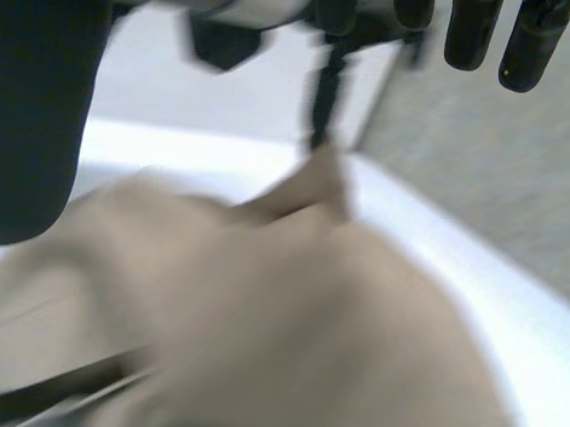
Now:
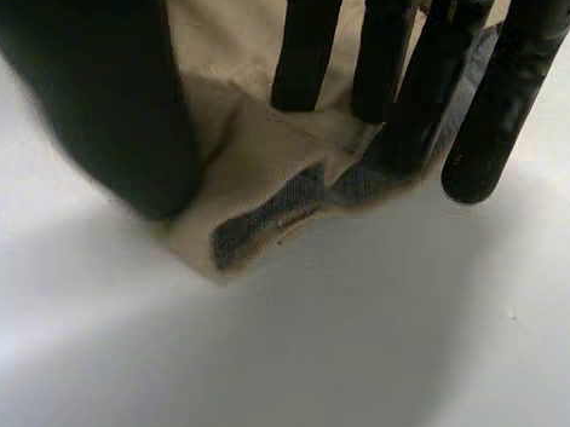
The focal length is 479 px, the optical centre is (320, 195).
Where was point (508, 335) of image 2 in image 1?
out of view
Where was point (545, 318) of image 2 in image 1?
out of view
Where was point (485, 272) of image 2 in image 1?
out of view
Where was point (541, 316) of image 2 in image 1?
out of view
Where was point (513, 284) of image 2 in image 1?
out of view
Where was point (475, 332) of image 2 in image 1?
out of view
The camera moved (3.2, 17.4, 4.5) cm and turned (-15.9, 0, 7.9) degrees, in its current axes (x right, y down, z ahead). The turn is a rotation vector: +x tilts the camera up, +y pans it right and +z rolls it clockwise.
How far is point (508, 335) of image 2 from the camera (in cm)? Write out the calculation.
Same point in image 1: out of view, so can't triangulate
Depth by eye: about 29.0 cm
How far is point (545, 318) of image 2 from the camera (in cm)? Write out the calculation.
Same point in image 1: out of view, so can't triangulate
Depth by eye: about 30.0 cm
